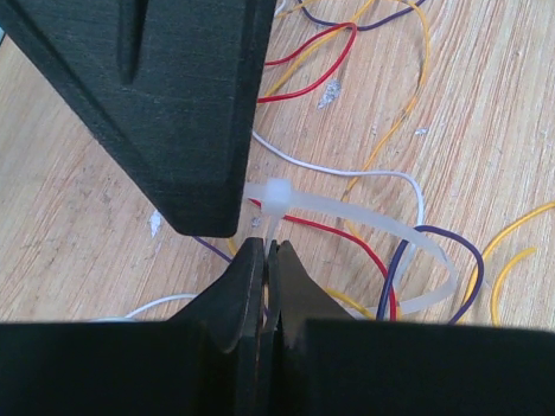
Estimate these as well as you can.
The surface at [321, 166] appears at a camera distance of 9 inches.
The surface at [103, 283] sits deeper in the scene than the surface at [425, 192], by 2 inches.
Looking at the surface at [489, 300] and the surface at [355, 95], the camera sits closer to the surface at [489, 300].
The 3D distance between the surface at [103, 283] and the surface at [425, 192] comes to 7 inches.
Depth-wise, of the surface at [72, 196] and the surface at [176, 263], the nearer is the surface at [176, 263].
